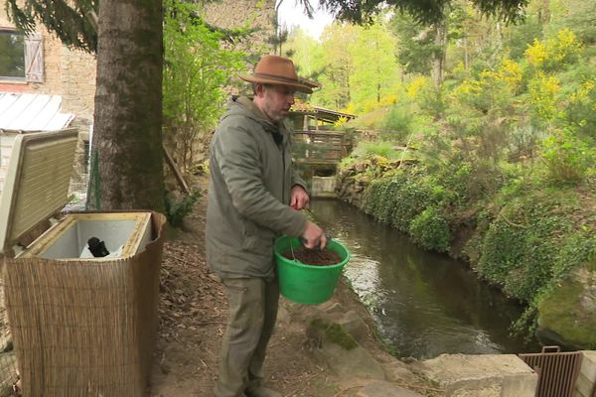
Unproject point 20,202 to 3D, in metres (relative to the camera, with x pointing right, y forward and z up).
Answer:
(-1.28, 2.06, -0.02)

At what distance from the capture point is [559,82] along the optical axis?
17.9m

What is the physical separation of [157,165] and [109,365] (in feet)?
7.44

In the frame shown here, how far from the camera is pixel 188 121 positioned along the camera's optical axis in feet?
25.5

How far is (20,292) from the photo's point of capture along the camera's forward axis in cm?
207

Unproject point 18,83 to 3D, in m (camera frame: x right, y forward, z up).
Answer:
(-7.35, 11.73, 3.02)

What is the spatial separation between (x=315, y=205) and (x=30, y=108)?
1185 centimetres

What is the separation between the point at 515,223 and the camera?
989cm

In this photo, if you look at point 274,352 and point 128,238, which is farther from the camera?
point 274,352

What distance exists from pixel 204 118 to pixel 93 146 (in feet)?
13.5

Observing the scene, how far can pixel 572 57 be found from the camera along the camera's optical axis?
19109 mm

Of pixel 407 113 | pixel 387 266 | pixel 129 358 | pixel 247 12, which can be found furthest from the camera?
pixel 407 113

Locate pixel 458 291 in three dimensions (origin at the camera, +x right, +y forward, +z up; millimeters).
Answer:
(3641, 10133, -2108)

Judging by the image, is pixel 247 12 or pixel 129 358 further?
pixel 247 12

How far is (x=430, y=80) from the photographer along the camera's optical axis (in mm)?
30875

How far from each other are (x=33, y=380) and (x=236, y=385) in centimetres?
101

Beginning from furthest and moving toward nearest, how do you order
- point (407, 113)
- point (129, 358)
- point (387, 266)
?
1. point (407, 113)
2. point (387, 266)
3. point (129, 358)

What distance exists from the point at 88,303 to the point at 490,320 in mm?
8354

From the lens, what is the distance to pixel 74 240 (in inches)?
117

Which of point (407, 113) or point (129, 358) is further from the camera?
point (407, 113)

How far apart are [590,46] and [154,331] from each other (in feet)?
73.9

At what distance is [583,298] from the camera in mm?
7215

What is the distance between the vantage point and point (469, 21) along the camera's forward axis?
30.1 m
